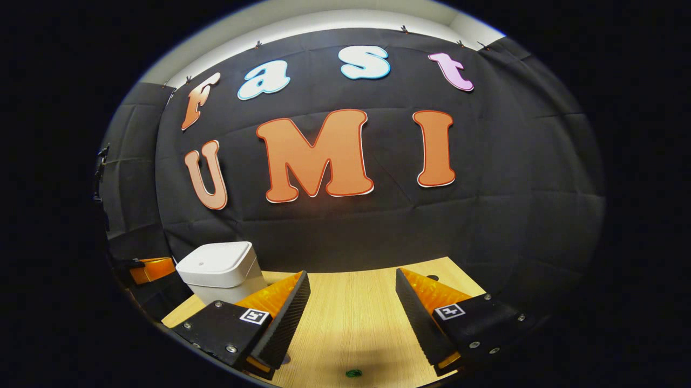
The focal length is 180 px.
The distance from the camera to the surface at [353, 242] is 58cm.
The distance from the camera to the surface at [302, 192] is 55cm.
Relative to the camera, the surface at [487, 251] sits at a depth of 58cm.
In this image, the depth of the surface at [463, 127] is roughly 50cm.
